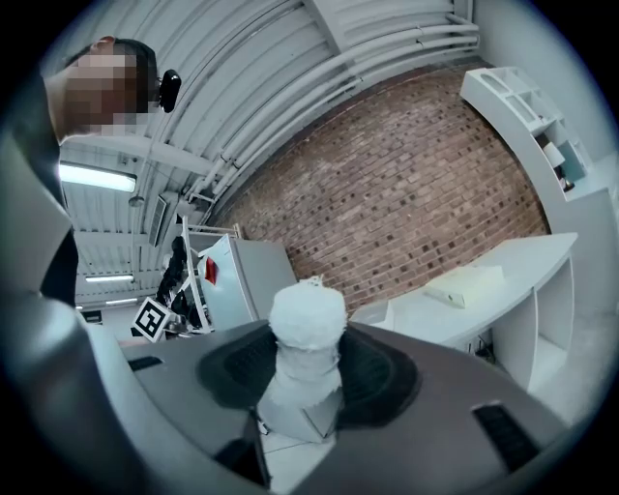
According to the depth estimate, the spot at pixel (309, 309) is 7.8 cm from the camera.
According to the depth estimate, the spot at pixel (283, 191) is 138.3 cm from the camera.
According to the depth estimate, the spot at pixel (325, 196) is 118.1 cm from the camera.
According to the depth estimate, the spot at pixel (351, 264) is 107.1 cm from the camera.
